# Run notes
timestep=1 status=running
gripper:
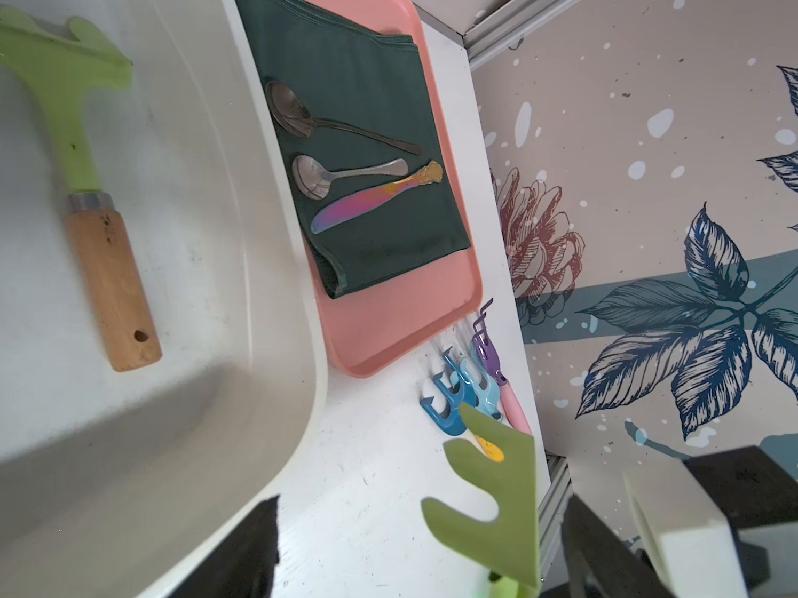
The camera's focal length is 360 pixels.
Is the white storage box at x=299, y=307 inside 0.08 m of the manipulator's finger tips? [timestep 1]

no

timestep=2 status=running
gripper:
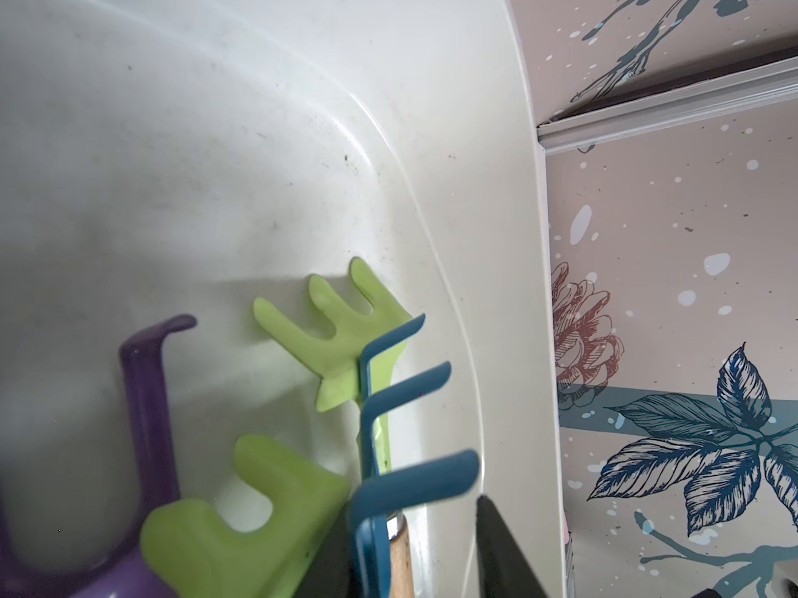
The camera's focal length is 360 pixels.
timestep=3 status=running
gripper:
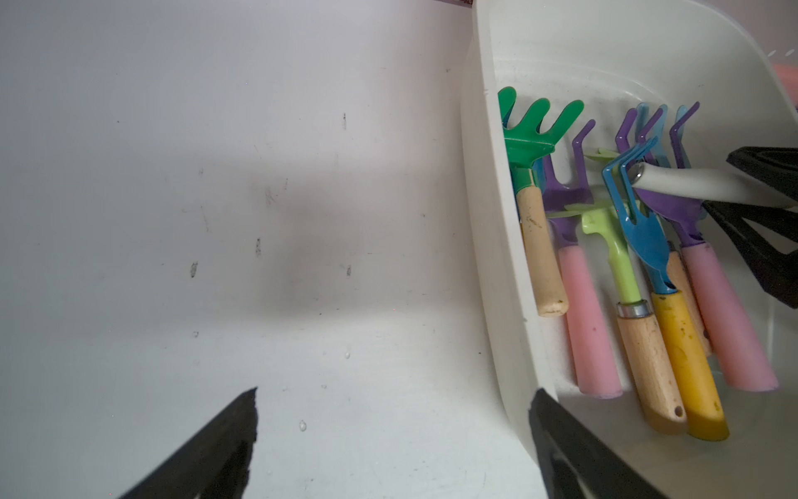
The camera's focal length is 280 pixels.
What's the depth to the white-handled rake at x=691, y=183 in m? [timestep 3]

about 0.208 m

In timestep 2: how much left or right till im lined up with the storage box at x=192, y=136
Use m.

left by 0.068 m

